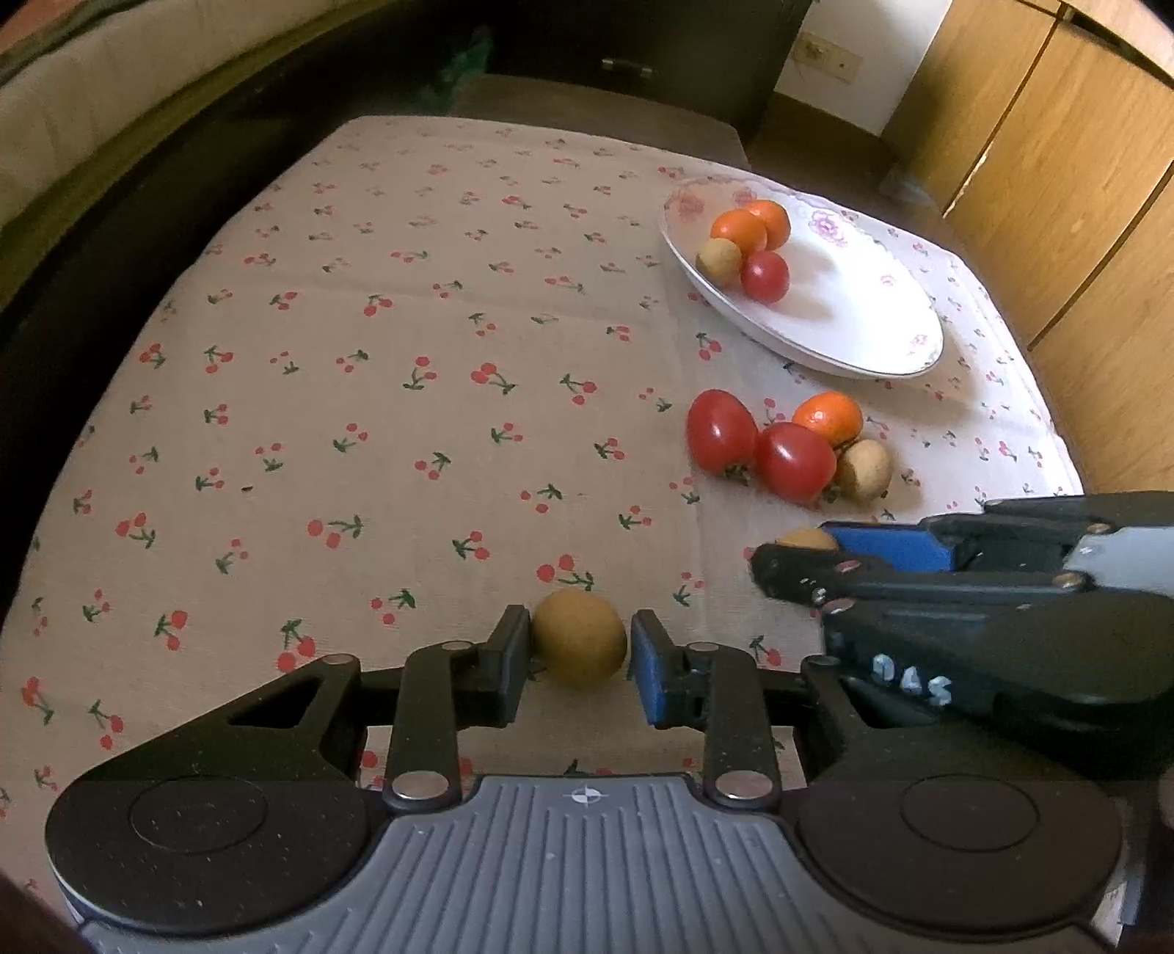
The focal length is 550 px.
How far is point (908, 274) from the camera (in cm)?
30.4
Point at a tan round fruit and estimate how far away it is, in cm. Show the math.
Location: (577, 630)
Opposite edges: (555, 591), (602, 681)
Size in pixels = sqrt((602 - 555)^2 + (681 - 591)^2) = 102 px
True size ≈ 2.9 cm
Depth = focal length * true size / size in pixels = 550 * 2.9 / 102 = 15.6 cm
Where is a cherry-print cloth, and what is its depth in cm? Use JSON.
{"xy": [405, 409], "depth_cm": 20.8}
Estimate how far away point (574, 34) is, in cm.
73.2
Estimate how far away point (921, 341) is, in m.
0.274
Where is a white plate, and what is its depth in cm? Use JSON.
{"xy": [853, 312], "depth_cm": 30.7}
